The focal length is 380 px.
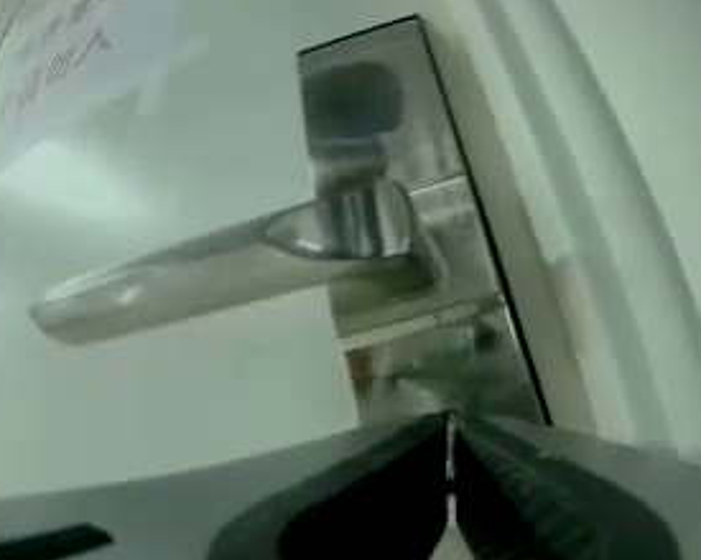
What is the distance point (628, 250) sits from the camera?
9.3 cm

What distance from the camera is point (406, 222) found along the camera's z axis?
0.355 ft

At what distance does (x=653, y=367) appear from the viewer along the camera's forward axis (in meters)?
0.087

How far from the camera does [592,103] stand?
101mm

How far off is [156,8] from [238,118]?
0.530ft

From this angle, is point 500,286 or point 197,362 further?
point 197,362

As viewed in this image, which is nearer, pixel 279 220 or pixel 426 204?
pixel 279 220

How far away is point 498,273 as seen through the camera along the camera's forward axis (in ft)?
0.416

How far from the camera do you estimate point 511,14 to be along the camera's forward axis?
0.119 m

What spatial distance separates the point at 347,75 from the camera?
0.168m

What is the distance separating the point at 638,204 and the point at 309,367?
13.4 cm

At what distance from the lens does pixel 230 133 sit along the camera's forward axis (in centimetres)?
19.5

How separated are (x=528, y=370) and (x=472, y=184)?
0.073 meters

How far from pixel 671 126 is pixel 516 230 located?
0.214 ft

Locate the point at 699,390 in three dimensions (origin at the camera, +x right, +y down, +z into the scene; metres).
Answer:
(0.095, 0.035, 0.079)

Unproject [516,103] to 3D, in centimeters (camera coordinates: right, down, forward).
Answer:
(5.6, -6.2, 11.6)

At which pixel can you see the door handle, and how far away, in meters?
[212,268], 0.105 meters

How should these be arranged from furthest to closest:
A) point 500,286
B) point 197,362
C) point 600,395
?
point 197,362 > point 500,286 > point 600,395
